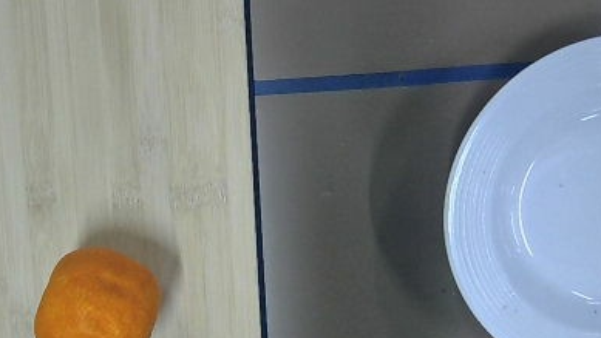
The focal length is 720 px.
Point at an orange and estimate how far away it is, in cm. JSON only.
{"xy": [99, 309], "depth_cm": 41.8}
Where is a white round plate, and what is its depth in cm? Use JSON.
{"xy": [589, 201], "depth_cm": 47.2}
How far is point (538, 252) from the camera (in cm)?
47.5
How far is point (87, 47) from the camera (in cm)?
46.0
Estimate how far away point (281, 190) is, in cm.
48.1
